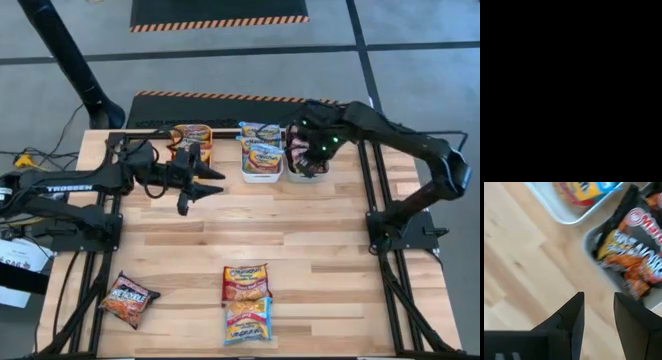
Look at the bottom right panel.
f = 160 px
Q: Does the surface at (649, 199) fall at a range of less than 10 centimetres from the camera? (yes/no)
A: No.
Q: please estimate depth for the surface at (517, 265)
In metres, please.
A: 0.305
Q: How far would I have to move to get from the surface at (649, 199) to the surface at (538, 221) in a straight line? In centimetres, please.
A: 18.5
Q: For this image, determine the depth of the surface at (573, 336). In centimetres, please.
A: 6.3
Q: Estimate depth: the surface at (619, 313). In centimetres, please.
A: 8.8
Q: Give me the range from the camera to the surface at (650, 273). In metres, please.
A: 0.195
